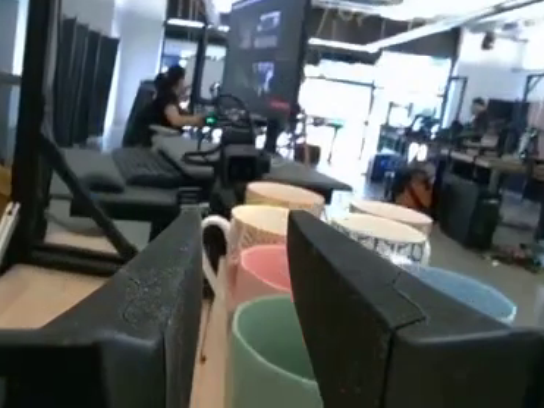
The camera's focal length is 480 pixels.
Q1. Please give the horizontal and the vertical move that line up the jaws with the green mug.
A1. Aligning the claw with the green mug in the gripper's frame takes 0.7 inches right and 4.5 inches down.

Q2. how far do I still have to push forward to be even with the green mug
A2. The green mug lies ahead of the gripper tips, along the gripper axis, by 2.5 inches.

